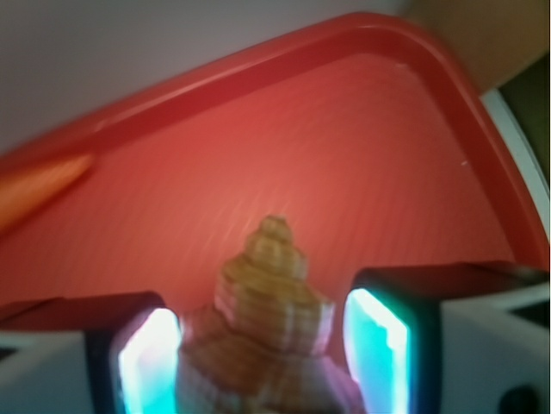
### Camera-to-spot at pixel (128, 208) range?
[1] 12.8 inches
[2] 1.3 inches
[3] 2.8 inches
[4] 6.0 inches
[4]

### What depth does the camera see the spot at pixel (265, 129) at?
[1] 1.8 inches
[2] 3.4 inches
[3] 6.4 inches
[3]

### dist the spot at pixel (513, 105) to the spot at pixel (265, 129)?
[1] 1.4 inches
[2] 3.1 inches
[3] 6.7 inches
[3]

